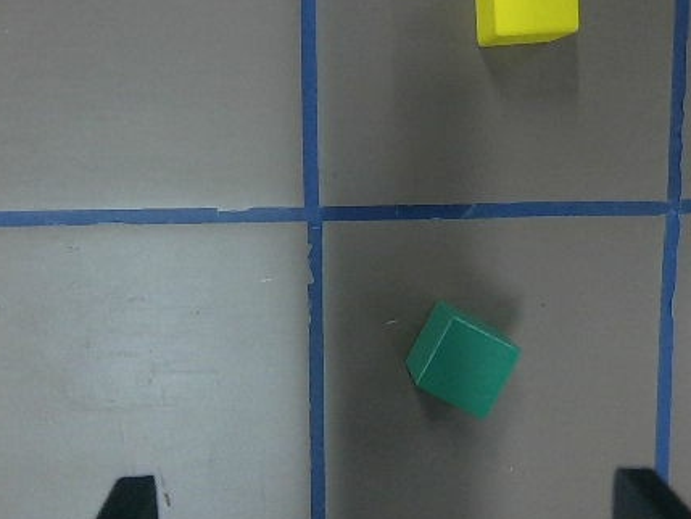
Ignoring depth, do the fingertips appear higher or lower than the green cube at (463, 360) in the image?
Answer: Lower.
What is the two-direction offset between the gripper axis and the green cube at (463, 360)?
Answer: Right by 71 millimetres / down by 61 millimetres.
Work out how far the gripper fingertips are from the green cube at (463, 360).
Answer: Approximately 306 millimetres.
